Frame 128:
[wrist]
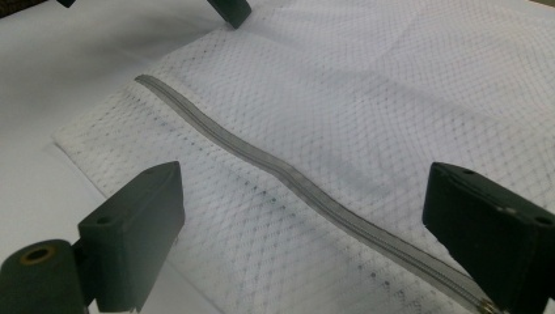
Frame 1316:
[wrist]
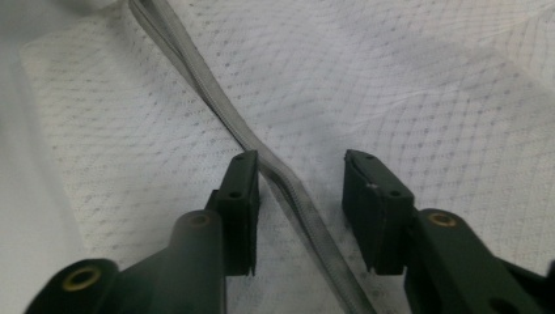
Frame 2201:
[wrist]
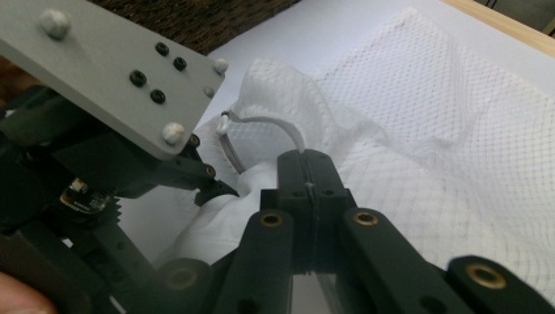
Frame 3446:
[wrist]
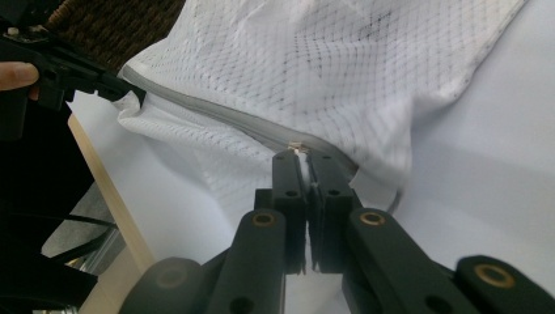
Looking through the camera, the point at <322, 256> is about 82 mm away.
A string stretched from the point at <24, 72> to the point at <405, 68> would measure 314 mm.
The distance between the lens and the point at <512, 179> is 130 mm.
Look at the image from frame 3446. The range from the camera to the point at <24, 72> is 251 mm.
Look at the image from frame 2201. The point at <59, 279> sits 76 mm from the camera.
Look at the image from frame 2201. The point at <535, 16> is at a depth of 1103 mm.
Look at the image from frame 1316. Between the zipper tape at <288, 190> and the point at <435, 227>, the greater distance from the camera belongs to the zipper tape at <288, 190>.
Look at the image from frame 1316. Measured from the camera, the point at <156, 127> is 114 mm away.
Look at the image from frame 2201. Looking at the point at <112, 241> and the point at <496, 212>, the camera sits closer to the point at <112, 241>.
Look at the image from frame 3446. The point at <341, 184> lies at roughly 86 mm from the camera.
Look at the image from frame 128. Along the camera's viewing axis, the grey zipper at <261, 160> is 178 mm out.
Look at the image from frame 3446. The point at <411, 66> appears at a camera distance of 176 mm.
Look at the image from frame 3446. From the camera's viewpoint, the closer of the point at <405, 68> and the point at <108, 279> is the point at <405, 68>.
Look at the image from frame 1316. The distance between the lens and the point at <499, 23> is 140 mm.
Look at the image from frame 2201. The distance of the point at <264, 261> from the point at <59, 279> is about 57 mm.
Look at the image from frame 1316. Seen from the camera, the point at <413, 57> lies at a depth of 133 mm.
